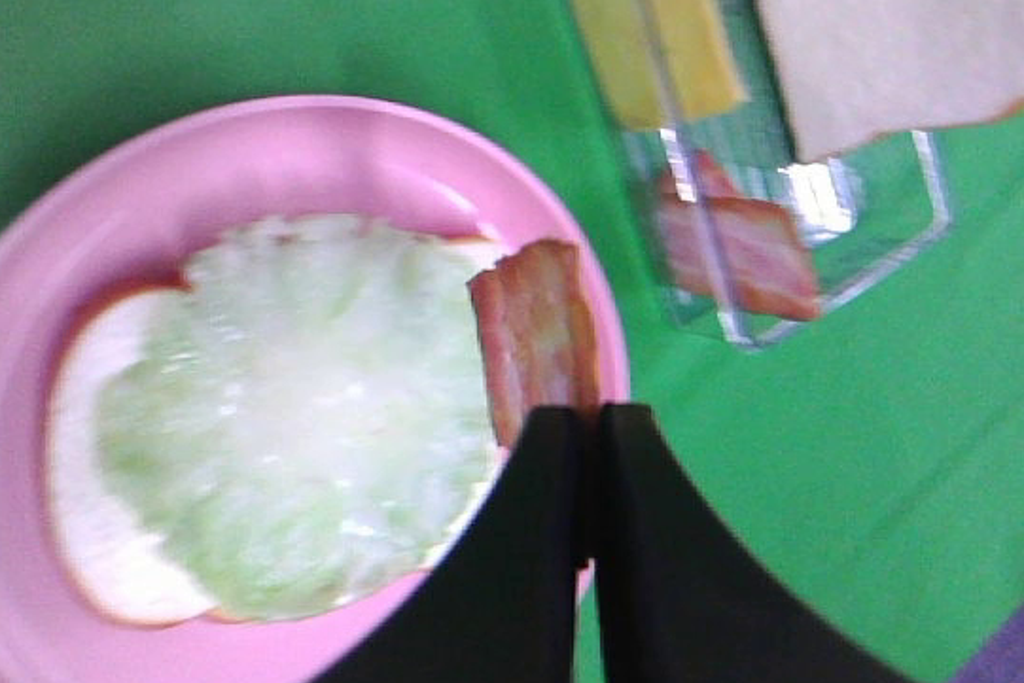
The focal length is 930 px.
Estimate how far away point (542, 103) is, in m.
0.356
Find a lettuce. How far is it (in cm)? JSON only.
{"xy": [284, 422], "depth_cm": 26.8}
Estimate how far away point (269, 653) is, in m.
0.284
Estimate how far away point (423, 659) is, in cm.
6.6
